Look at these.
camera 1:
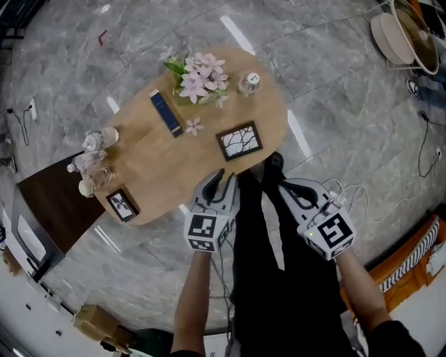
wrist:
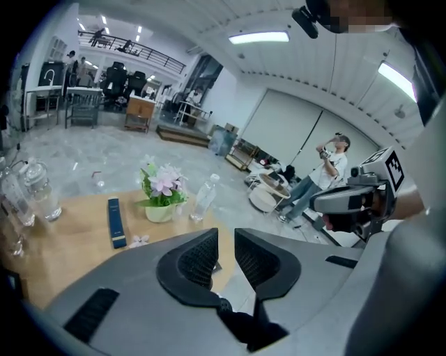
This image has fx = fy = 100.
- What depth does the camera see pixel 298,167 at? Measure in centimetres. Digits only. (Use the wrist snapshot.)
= 240.9
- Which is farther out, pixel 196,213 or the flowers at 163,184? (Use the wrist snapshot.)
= pixel 196,213
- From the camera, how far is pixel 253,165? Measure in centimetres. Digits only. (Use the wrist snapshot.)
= 290.0
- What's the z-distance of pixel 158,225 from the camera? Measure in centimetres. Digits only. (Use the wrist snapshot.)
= 33.2
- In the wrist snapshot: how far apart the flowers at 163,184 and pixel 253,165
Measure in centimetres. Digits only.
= 279.2
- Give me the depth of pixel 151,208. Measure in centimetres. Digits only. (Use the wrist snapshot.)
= 30.7
